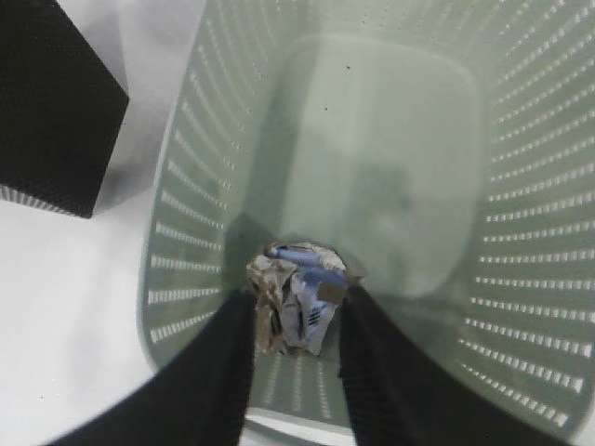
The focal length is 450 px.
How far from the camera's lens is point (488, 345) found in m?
0.20

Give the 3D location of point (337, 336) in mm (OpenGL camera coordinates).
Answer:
(19, -66, -229)

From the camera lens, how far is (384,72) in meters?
0.26

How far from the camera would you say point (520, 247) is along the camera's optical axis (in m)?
0.21

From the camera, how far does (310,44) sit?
0.26m

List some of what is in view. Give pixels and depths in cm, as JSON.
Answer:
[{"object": "basket wall", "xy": [521, 233], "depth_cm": 20.9}, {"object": "pen holder", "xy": [51, 103], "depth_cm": 18.0}]

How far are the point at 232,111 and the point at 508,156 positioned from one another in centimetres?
14.0

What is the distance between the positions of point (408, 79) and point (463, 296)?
0.402ft

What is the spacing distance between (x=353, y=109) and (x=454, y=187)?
0.228ft

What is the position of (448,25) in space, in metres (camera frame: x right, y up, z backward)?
(0.078, 0.094, -0.239)

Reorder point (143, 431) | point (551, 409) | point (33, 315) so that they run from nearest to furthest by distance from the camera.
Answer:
point (143, 431) → point (551, 409) → point (33, 315)

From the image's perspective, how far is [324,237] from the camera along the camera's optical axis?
0.24 m

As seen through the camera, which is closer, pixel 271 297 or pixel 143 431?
pixel 143 431

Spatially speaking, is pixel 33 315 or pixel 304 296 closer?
pixel 304 296

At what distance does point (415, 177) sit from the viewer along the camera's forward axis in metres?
0.25

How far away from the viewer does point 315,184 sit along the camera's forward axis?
0.805 ft

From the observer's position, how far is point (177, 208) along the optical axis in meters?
0.17

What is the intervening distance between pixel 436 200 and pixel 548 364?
0.10m
